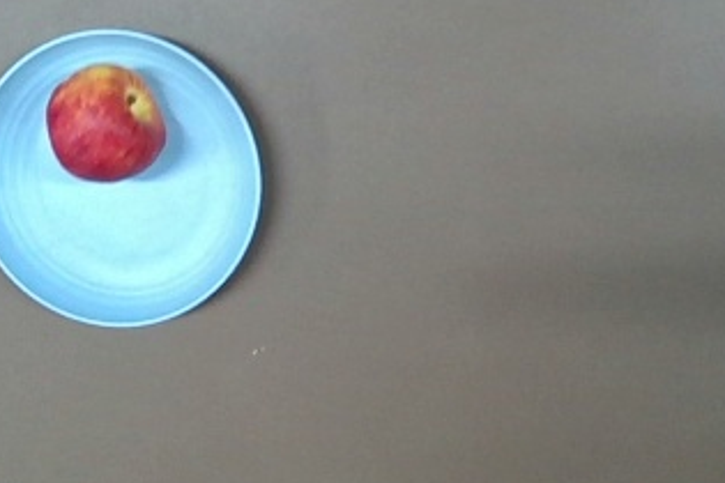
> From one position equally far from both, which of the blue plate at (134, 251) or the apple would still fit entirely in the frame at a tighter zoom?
The apple.
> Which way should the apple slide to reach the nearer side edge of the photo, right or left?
Left.
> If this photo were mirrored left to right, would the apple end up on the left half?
No.
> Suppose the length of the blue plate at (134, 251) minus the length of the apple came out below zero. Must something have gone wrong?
Yes.
